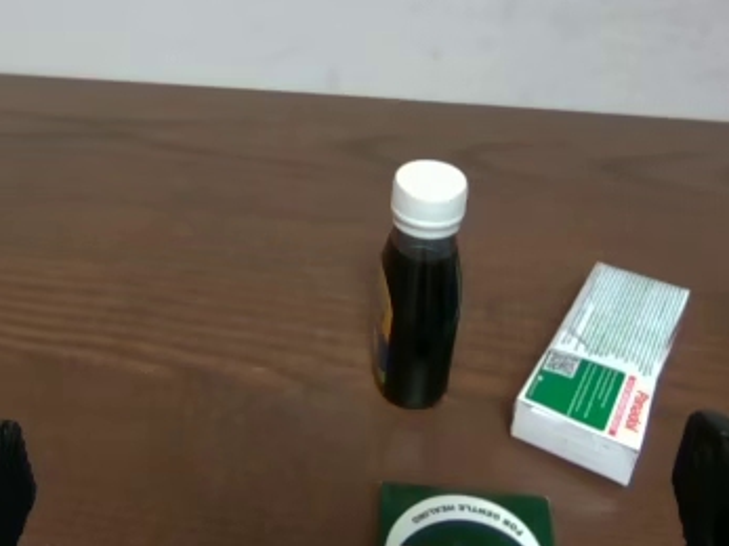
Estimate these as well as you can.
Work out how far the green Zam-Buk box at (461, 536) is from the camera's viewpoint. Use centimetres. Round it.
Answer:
around 24 centimetres
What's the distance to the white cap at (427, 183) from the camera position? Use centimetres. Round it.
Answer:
around 27 centimetres
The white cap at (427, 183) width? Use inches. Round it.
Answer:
around 1 inch
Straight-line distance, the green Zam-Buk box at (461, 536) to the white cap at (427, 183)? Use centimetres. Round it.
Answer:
around 13 centimetres
